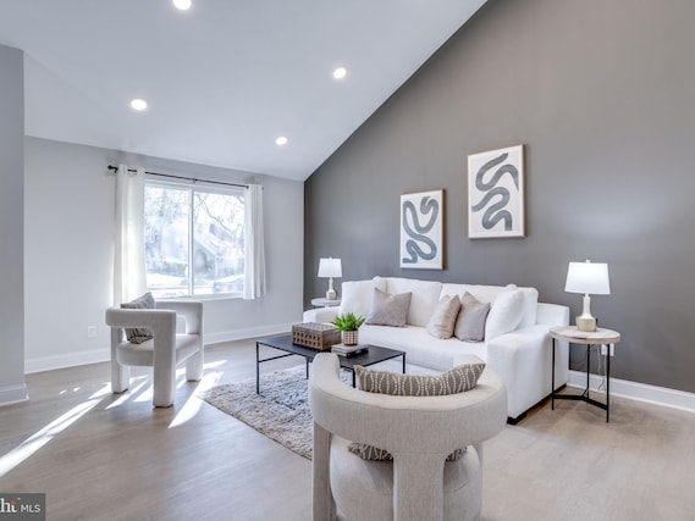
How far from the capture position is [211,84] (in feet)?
13.3

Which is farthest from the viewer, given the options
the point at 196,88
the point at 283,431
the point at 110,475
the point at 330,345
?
the point at 196,88

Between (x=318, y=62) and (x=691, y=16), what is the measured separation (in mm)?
3167

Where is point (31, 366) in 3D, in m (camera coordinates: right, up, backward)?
(-3.22, -1.08, -4.11)

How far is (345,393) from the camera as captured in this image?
136 centimetres

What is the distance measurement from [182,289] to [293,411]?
292 cm

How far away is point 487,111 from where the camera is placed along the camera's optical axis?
419 centimetres

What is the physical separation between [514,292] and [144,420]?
3.03 meters

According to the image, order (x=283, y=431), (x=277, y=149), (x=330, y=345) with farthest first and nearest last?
(x=277, y=149), (x=330, y=345), (x=283, y=431)

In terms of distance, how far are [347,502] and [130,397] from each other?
2.71 meters

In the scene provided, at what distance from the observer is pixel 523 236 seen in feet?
13.0

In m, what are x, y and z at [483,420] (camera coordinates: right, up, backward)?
(0.44, -0.52, -1.30)

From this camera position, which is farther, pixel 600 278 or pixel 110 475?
pixel 600 278

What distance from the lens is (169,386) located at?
10.4 ft

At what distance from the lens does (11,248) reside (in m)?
3.31

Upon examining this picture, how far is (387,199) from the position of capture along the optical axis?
5.23 metres

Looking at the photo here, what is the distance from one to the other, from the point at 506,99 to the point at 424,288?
2107 millimetres

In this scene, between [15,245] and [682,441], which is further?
[15,245]

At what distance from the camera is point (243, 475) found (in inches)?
87.7

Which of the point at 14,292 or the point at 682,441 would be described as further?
the point at 14,292

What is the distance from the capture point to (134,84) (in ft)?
12.6

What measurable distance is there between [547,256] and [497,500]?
2.51m

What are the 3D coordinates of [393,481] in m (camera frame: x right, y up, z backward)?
(0.16, -0.75, -1.36)
